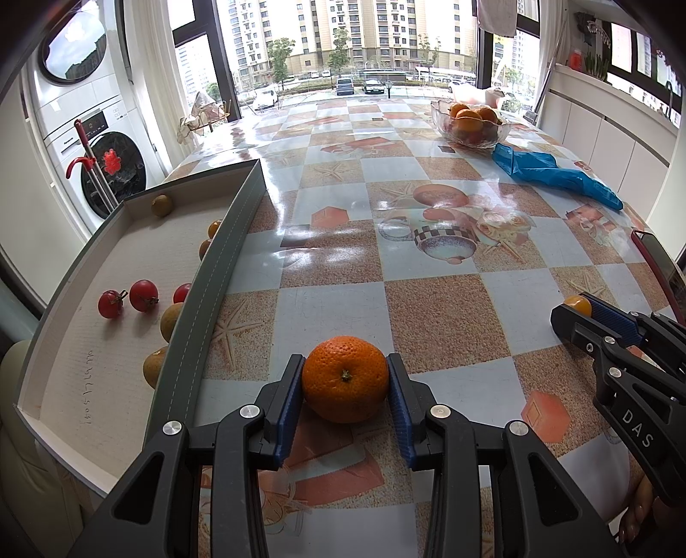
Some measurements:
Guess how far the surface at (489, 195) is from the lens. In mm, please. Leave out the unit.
220
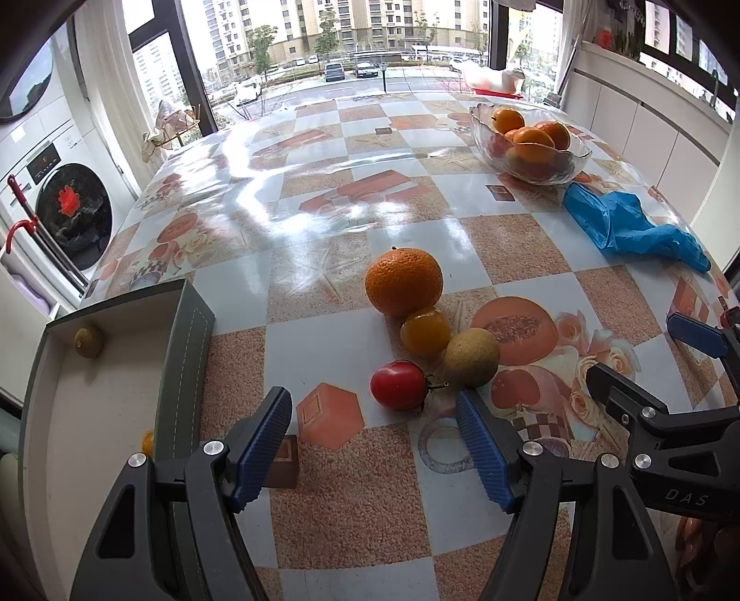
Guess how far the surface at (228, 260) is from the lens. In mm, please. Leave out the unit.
188
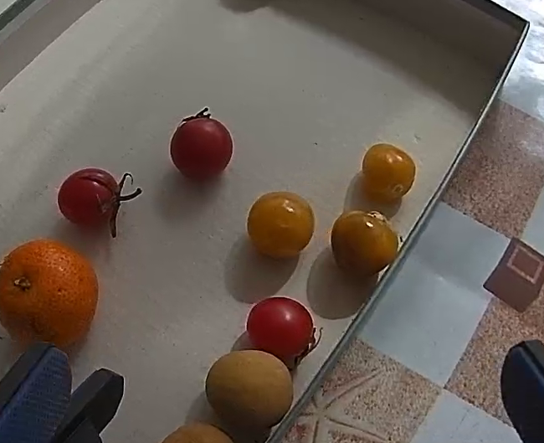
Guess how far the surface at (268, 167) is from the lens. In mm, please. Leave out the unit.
203
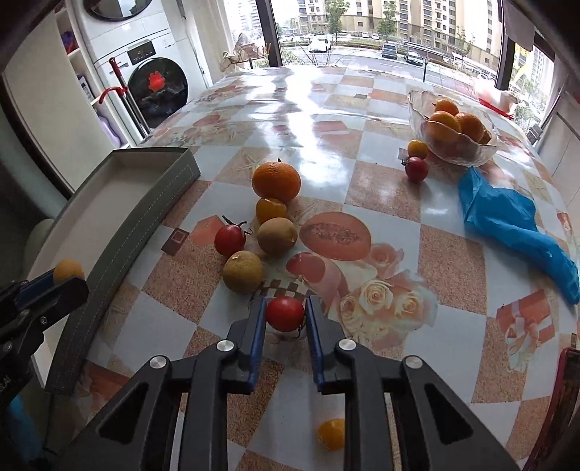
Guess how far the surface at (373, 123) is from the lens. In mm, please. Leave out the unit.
237
